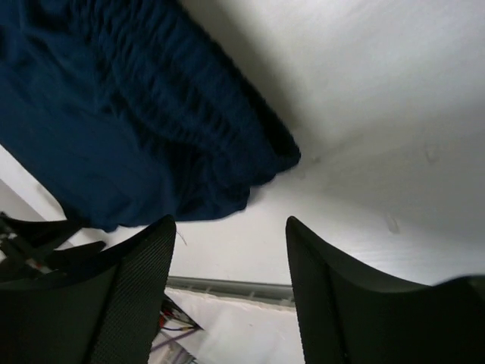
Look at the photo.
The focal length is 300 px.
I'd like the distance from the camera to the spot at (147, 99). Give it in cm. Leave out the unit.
13.7

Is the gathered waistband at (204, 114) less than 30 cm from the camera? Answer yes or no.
Yes

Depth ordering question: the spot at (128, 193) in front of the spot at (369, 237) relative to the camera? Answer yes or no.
No

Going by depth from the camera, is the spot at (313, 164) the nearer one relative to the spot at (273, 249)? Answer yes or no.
Yes

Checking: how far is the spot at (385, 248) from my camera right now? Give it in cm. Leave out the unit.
16.5

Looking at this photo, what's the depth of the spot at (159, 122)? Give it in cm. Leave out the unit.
14.2

